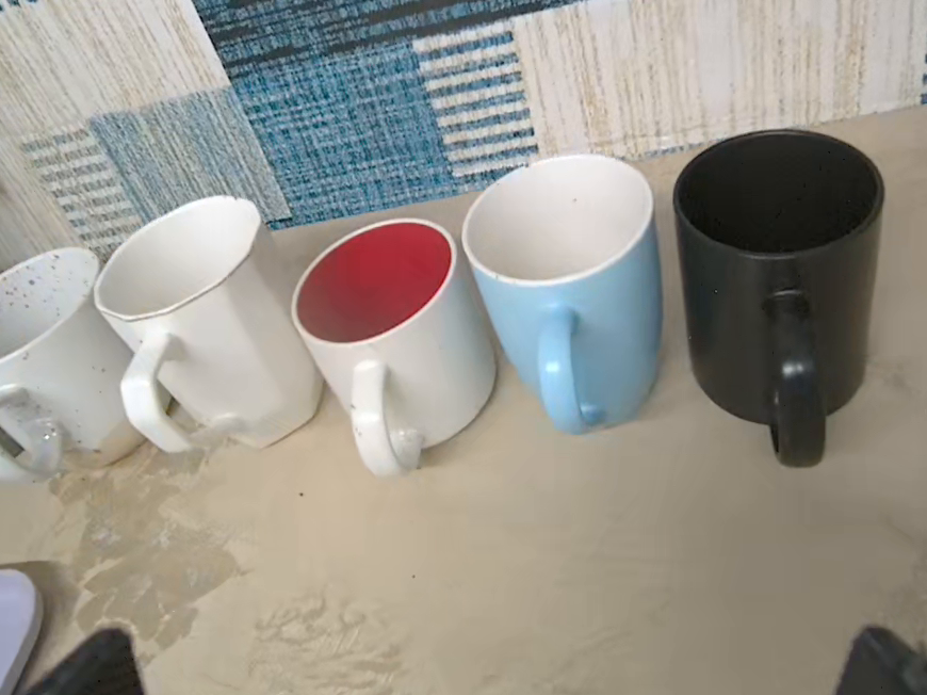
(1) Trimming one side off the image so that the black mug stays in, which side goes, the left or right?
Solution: left
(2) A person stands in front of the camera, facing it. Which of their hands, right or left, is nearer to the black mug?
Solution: left
